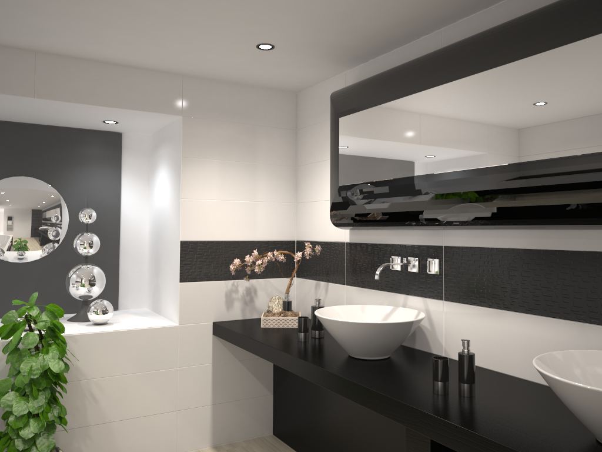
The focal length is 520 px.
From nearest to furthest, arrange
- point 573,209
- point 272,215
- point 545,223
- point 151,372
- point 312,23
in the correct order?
point 573,209 < point 545,223 < point 312,23 < point 151,372 < point 272,215

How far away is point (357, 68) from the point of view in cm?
333

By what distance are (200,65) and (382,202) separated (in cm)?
152

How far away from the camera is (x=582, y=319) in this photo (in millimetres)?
2019

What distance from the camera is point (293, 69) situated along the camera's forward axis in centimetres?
340

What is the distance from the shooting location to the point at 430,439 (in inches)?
70.9

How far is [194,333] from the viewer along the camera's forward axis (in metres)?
3.52

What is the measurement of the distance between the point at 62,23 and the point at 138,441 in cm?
251

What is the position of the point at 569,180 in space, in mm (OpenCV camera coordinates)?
(938, -99, 1817)

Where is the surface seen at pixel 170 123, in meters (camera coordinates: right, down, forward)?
(-0.94, -0.61, 3.75)

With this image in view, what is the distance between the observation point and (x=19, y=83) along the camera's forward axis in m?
3.03

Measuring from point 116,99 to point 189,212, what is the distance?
33.7 inches

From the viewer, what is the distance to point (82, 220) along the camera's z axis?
143 inches

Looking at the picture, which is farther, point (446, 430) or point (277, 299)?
point (277, 299)

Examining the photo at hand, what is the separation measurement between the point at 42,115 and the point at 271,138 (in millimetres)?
1571

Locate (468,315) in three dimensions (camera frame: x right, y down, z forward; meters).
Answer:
(0.80, 0.51, 2.50)

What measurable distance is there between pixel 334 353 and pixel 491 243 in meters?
0.96

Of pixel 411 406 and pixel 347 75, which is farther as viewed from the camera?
pixel 347 75

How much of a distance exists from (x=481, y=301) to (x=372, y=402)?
749 millimetres

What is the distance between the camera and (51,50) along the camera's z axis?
307 centimetres

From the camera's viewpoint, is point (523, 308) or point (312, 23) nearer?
point (523, 308)

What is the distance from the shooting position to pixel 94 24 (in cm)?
268

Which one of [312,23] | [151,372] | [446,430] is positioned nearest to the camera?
[446,430]
